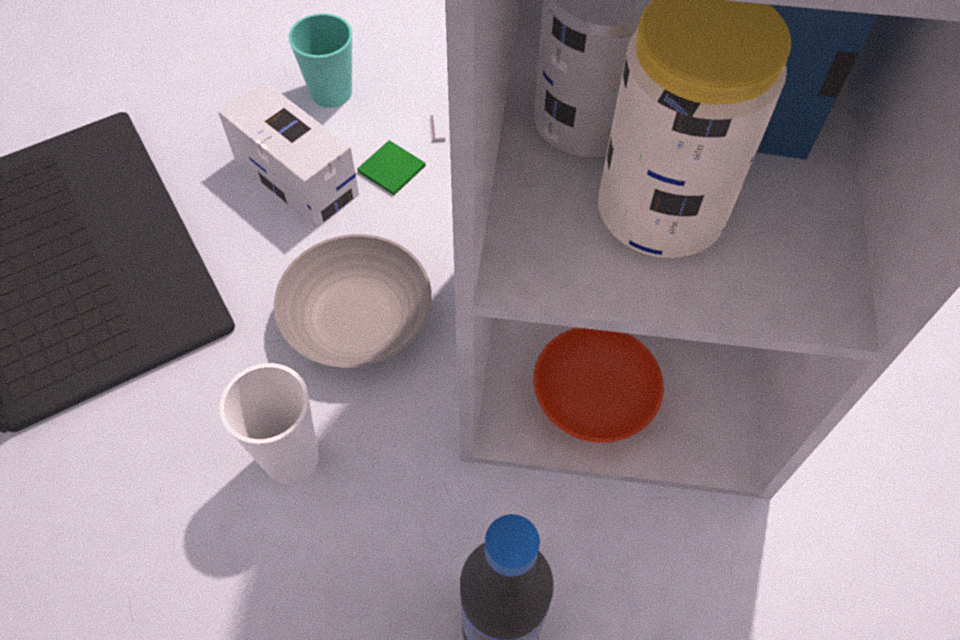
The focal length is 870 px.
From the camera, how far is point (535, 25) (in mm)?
649

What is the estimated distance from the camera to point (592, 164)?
580 millimetres

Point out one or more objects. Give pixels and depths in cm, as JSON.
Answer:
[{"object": "cup", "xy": [327, 69], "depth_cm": 89.5}, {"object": "bowl", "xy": [598, 384], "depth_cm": 76.4}]

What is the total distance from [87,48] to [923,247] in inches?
35.83

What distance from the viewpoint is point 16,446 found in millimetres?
747

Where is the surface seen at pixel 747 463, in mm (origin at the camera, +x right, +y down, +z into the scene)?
(225, 121, 731)

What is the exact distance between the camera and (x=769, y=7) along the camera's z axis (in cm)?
44.3

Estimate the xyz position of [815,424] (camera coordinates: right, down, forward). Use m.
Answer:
(0.234, 0.073, 0.605)

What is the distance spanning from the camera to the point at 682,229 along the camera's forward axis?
0.509 metres

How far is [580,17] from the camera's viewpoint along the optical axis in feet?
1.614

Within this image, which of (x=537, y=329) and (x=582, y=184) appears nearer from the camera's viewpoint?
(x=582, y=184)

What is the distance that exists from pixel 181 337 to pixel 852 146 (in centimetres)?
57.7

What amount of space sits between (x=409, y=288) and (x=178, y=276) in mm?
220

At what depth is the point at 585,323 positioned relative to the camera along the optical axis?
0.523 metres

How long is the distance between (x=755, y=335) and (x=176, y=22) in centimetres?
80.8

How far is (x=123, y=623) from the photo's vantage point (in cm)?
67.3

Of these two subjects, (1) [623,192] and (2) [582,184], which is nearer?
(1) [623,192]

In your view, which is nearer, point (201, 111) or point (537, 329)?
point (537, 329)
